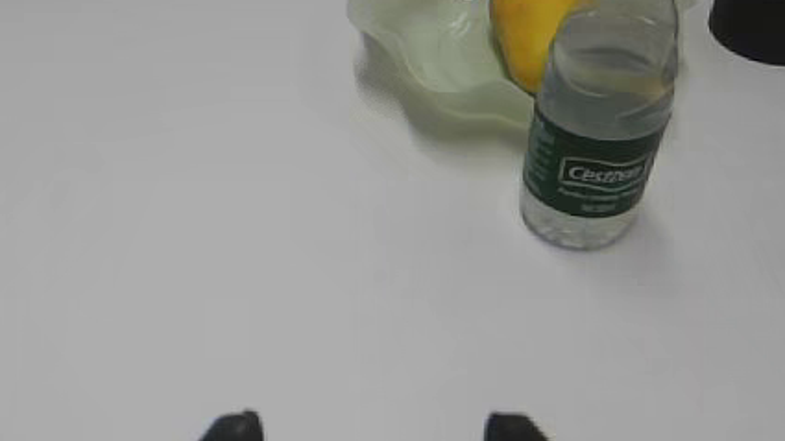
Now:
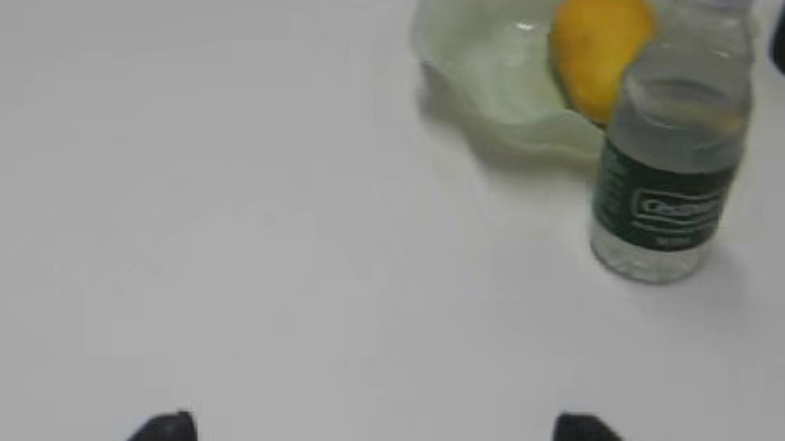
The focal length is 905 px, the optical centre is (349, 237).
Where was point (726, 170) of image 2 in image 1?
[651, 137]
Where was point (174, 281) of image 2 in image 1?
[103, 251]
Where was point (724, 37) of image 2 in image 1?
[650, 4]
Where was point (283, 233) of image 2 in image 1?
[216, 203]
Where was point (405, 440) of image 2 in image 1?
[329, 408]
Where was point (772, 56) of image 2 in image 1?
[712, 26]
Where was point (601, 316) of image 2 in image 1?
[530, 284]
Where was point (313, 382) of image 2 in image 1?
[239, 352]
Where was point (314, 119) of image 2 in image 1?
[253, 88]
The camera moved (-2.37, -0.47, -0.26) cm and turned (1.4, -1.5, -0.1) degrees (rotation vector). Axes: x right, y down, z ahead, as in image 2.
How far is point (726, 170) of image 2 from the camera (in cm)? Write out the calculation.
Match in image 1: (651, 137)
Lens distortion: small
Corrected for the turn = (651, 137) rotated by (-1.4, 1.5, 0.1) degrees = (677, 159)
Parallax in x = 677 - 726 = -49 px
Pixels from centre = 677 - 349 = 328 px
Depth = (focal length * move right - pixels from centre * move ahead) / parallax = (905 * (-2.37) - 328 * (-0.26)) / (-49) = (-2144.85 - (-85.28)) / (-49) = -2059.57 / (-49) = 42.0 cm
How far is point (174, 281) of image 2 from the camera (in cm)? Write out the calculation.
Match in image 1: (103, 251)
Lens distortion: small
Corrected for the turn = (103, 251) rotated by (-1.4, 1.5, 0.1) degrees = (128, 273)
Parallax in x = 128 - 174 = -46 px
Pixels from centre = 128 - 349 = -221 px
Depth = (focal length * move right - pixels from centre * move ahead) / parallax = (905 * (-2.37) - (-221) * (-0.26)) / (-46) = (-2144.85 - 57.46) / (-46) = -2202.31 / (-46) = 47.9 cm
